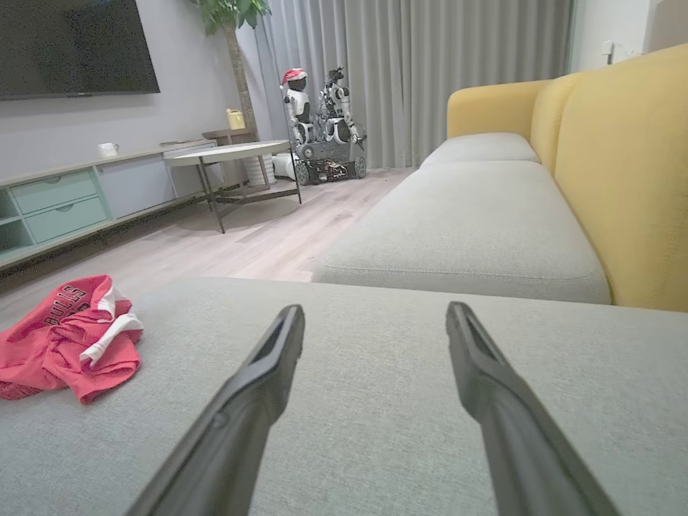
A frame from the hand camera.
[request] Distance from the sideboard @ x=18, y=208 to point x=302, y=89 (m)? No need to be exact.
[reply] approx 2.69m
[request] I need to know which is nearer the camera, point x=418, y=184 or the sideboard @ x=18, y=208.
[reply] It looks like point x=418, y=184 is nearer.
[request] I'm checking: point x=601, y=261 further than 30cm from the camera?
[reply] yes
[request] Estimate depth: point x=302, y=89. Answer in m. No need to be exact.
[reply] It's roughly 3.75m from the lens.
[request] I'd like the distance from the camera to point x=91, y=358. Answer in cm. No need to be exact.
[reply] Roughly 38cm from the viewpoint.
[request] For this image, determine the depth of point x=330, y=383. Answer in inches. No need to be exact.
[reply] 13in, roughly.
